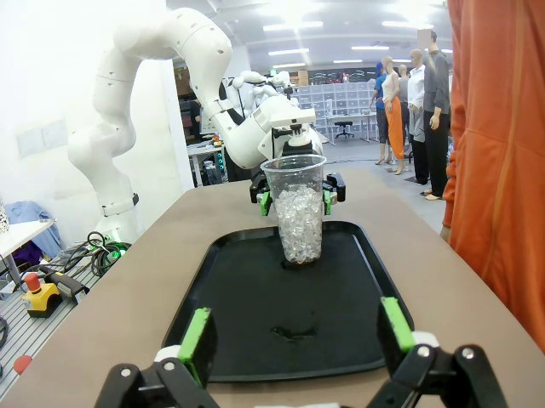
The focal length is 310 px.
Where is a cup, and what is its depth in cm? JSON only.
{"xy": [294, 176], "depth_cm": 39.2}
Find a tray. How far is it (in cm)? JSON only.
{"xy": [290, 323], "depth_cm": 31.4}
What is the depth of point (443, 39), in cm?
411.8
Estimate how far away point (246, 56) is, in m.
4.939
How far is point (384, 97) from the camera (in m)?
3.770
